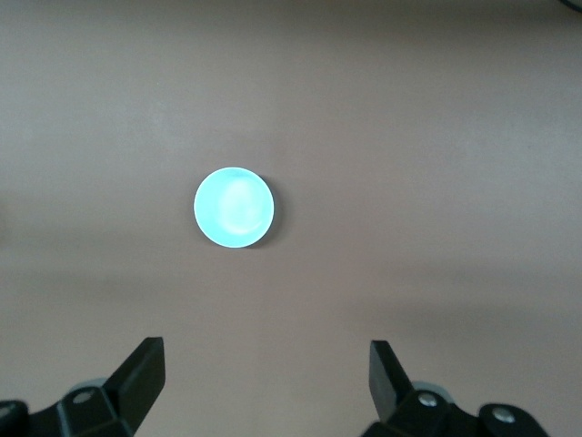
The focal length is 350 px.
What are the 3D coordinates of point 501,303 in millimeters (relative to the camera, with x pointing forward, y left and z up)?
(551, -329, -132)

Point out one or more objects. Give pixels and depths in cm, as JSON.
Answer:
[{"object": "blue bowl", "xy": [234, 208], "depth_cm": 56.2}]

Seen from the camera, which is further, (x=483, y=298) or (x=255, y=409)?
(x=255, y=409)

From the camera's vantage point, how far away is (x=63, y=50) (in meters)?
0.56

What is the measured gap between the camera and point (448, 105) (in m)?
0.53

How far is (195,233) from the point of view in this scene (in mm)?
575

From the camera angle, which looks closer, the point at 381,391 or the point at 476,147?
the point at 381,391

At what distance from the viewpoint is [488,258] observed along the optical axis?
54.6 cm

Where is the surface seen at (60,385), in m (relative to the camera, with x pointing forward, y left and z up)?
(0.618, 0.413, -0.293)

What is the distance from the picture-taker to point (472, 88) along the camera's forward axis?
1.721 ft

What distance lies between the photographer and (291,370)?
58.5 centimetres

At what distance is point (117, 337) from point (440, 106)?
64.8 centimetres

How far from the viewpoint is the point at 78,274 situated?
0.60m

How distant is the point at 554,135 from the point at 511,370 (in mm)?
372

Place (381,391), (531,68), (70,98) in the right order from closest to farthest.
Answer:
(381,391), (531,68), (70,98)

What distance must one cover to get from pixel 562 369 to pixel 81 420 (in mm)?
690

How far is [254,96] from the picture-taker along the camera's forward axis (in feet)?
1.80

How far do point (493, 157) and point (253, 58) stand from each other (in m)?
0.40
